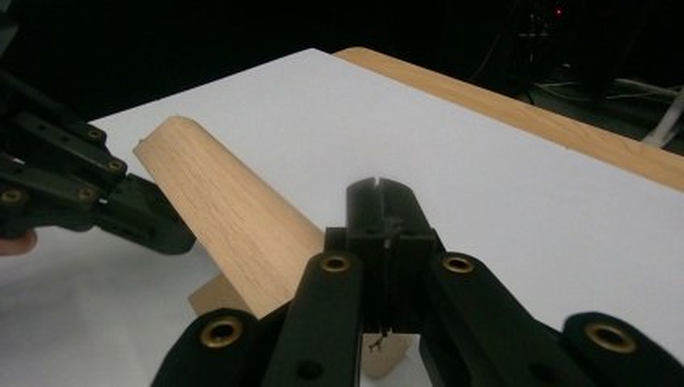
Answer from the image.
pixel <200, 276> depth from viewpoint = 240 millimeters
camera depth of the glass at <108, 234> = glass not visible
light wooden bar visible = yes
